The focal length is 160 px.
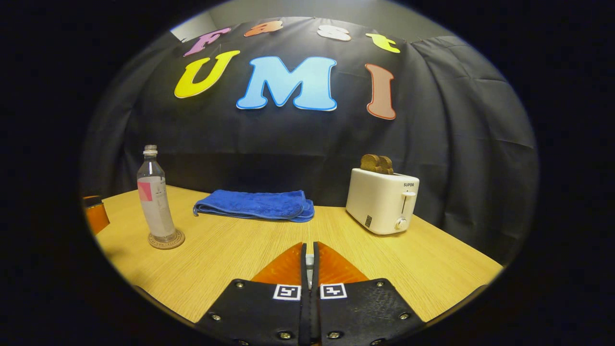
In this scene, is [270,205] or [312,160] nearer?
[270,205]

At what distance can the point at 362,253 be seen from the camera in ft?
0.83

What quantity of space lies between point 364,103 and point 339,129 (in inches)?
6.89

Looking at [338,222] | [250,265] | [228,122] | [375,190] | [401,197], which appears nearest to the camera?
[250,265]

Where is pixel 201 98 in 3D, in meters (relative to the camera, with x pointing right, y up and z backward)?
(-0.431, 0.360, -0.426)

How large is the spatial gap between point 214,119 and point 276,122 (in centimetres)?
24.8

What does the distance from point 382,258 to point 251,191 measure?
473mm

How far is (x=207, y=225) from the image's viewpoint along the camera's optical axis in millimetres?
302

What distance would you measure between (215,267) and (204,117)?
564 mm

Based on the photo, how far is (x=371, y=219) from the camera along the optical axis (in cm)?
33.7

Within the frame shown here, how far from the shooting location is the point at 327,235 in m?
0.33

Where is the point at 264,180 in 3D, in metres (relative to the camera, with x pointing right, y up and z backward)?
(-0.154, -0.014, -0.521)

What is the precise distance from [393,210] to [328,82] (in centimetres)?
53.0

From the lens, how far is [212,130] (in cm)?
46.5

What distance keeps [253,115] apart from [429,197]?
77.7 cm

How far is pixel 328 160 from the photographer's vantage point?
0.52 meters

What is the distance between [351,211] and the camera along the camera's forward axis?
1.476ft

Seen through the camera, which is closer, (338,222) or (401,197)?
(401,197)

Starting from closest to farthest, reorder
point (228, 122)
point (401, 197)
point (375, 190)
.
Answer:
point (401, 197), point (375, 190), point (228, 122)

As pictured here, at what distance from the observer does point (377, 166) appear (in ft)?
1.25

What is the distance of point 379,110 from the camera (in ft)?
1.67

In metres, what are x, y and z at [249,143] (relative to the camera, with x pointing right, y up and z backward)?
(-0.202, 0.130, -0.489)

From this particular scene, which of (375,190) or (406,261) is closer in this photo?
(406,261)
